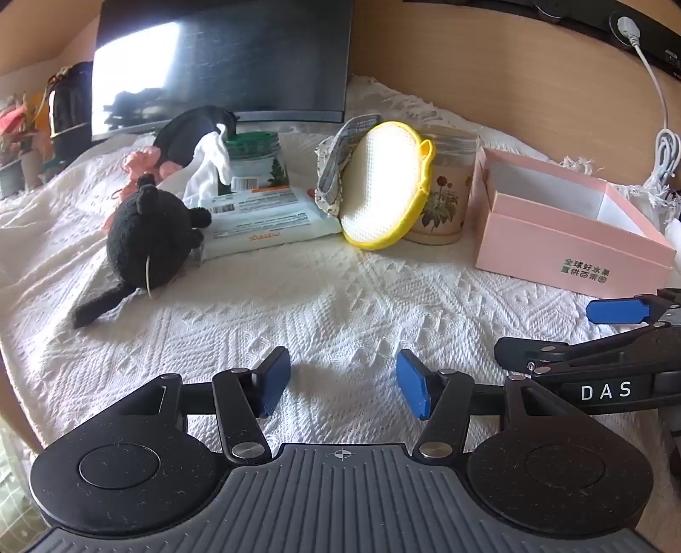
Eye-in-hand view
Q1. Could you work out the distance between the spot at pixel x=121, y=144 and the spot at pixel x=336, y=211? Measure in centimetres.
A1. around 52.0 centimetres

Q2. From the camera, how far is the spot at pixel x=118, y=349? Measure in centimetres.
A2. around 15.8 centimetres

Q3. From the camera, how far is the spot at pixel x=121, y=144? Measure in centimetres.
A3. around 47.1 centimetres

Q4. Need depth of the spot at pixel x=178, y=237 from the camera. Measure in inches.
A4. around 7.8 inches

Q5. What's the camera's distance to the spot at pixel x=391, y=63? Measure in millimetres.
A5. around 414 millimetres

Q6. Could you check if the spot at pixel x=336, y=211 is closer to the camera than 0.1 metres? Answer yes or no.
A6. no

